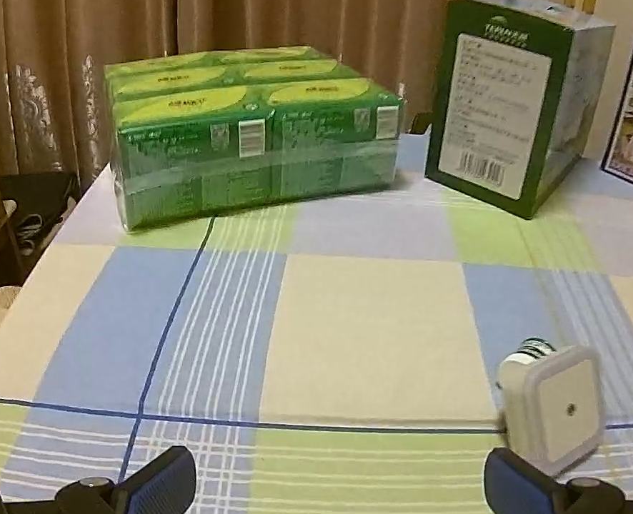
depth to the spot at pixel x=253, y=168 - 459 millimetres
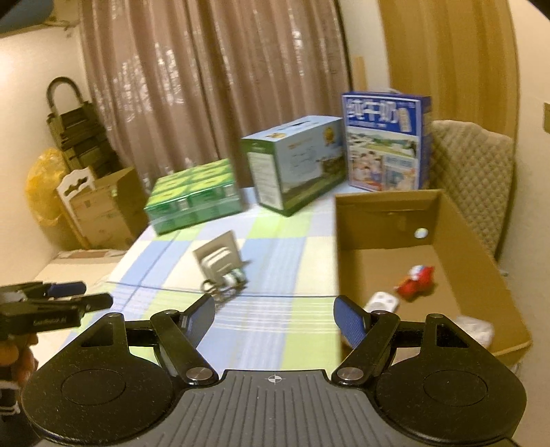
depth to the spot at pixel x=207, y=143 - 1617 millimetres
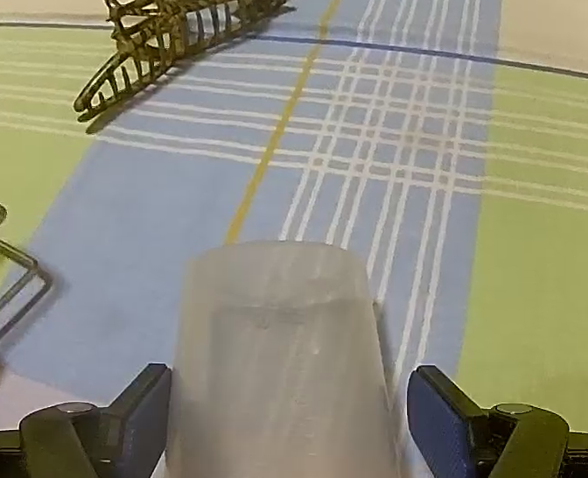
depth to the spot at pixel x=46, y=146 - 245 millimetres
